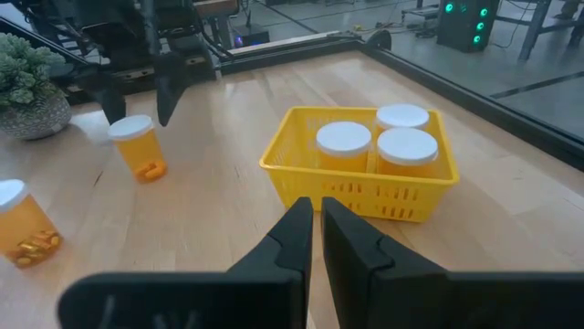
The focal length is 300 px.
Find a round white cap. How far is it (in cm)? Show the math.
Pixel: (129, 128)
Edge pixels: (110, 135), (150, 119)
Size in pixels = sqrt((150 - 110)^2 + (135 - 119)^2) = 43 px
Physical size ≈ 4.3 cm
Distance = focal length * physical size / size in pixels = 300 * 4.3 / 43 = 30.0 cm
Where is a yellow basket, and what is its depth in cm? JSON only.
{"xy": [400, 197], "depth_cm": 23.1}
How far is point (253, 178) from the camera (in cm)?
32.7
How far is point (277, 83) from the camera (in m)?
0.549
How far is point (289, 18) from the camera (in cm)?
388.5
